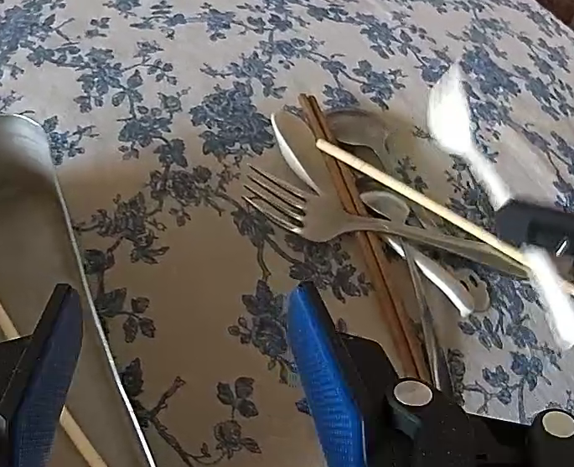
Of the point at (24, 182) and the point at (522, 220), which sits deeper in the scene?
The point at (24, 182).
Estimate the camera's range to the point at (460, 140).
Roughly 23.3 centimetres.
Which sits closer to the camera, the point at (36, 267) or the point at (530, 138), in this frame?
The point at (36, 267).
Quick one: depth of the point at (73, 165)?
Roughly 27.7 centimetres.
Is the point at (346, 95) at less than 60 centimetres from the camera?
Yes.
